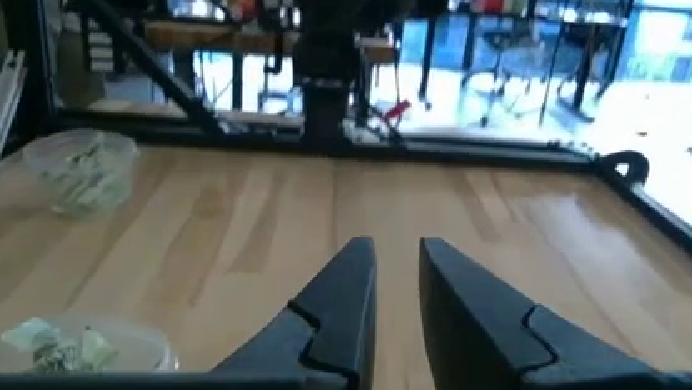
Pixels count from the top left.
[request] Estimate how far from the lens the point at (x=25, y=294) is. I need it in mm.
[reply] approximately 395 mm
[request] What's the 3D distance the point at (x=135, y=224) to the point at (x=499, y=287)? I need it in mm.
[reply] approximately 470 mm
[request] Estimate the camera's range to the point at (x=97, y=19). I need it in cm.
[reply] approximately 63.8 cm
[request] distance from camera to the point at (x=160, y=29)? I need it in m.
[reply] approximately 1.571 m
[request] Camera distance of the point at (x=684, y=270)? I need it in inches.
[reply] approximately 19.9 in
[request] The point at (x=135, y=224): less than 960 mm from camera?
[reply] yep
